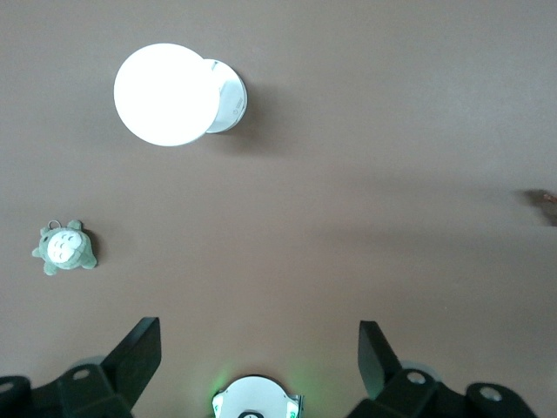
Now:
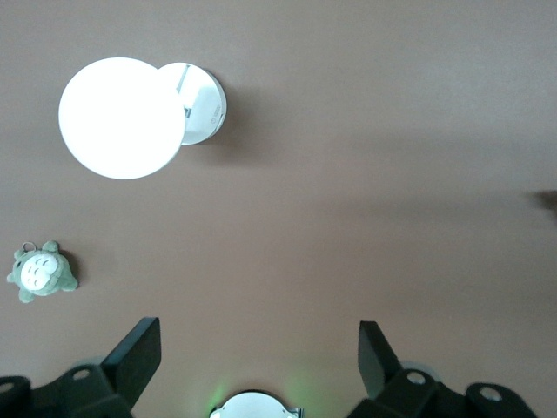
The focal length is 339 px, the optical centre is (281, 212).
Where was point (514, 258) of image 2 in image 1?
[506, 252]
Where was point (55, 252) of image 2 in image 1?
[79, 230]
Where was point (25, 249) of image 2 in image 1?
[51, 227]
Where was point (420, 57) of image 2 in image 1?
[422, 64]
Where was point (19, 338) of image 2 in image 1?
[35, 314]
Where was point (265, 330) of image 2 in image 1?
[270, 315]
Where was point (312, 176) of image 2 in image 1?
[322, 168]
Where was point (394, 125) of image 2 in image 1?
[397, 124]
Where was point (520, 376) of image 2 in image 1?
[512, 370]
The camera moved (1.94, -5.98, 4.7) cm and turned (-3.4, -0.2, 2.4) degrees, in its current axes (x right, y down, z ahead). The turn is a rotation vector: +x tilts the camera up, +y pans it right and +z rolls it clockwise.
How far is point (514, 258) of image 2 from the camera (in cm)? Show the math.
Same point in image 1: (506, 252)
Lens distortion: small
With the camera's turn undone = (506, 252) rotated by (3.4, 0.2, -2.4) degrees = (508, 222)
Parallax in y = 222 - 258 = -36 px
Pixels from centre = 222 - 212 = 10 px
Depth = (focal length × move down - pixels from centre × move ahead) / parallax = (339 × (-5.98) - 10 × 4.7) / (-36) = (-2027.22 - 47) / (-36) = -2074.22 / (-36) = 57.6 cm
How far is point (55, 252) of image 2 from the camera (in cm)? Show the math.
Same point in image 1: (79, 230)
Lens distortion: small
With the camera's turn undone = (79, 230) rotated by (3.4, 0.2, -2.4) degrees = (82, 218)
Parallax in y = 218 - 252 = -34 px
Pixels from centre = 218 - 212 = 6 px
Depth = (focal length × move down - pixels from centre × move ahead) / parallax = (339 × (-5.98) - 6 × 4.7) / (-34) = (-2027.22 - 28.2) / (-34) = -2055.42 / (-34) = 60.5 cm
